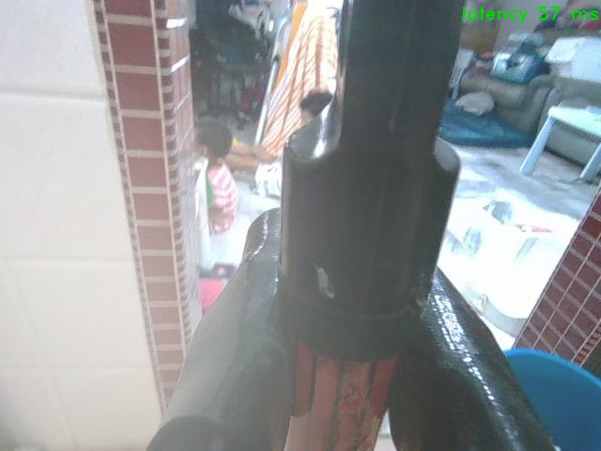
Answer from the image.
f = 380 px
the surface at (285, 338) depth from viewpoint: 6cm
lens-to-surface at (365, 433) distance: 7cm
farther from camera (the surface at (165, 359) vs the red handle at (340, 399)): the surface at (165, 359)
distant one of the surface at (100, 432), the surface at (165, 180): the surface at (100, 432)
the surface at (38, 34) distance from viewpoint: 39cm
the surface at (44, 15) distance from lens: 38cm
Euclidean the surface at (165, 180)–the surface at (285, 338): 47cm
